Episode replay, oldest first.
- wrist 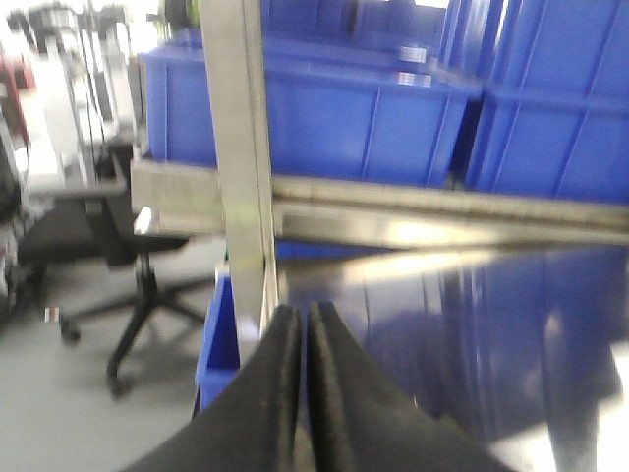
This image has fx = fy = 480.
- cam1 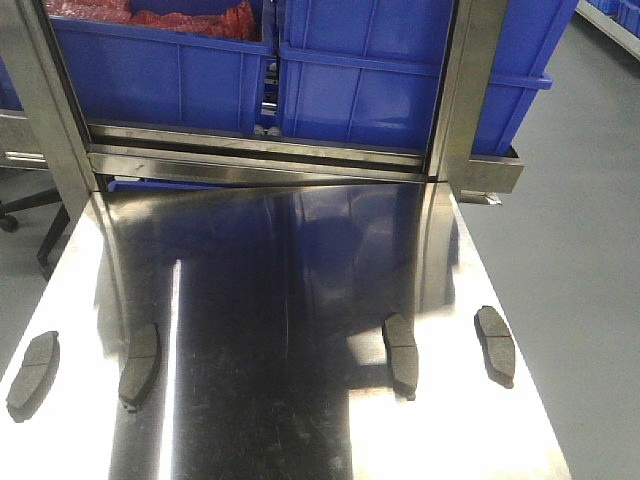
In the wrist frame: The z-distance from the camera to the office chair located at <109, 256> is 1311 millimeters.
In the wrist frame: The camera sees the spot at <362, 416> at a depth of 70 millimeters.
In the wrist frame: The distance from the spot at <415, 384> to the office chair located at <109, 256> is 1071 millimeters.
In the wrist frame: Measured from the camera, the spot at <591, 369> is 451 millimeters away.
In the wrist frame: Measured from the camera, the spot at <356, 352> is 93 millimeters away.
